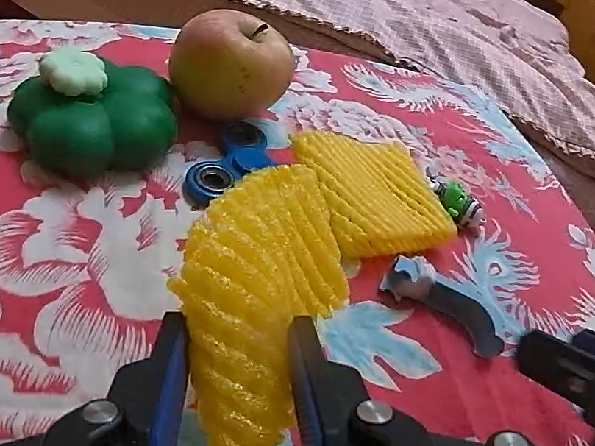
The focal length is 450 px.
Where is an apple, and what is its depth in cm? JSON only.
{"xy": [231, 64], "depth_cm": 23.9}
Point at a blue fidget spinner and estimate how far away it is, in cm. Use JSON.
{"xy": [243, 144], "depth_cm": 25.8}
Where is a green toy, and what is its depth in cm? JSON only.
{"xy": [75, 134], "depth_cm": 20.7}
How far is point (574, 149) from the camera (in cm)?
62.6
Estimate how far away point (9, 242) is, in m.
0.18
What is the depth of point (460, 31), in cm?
74.1
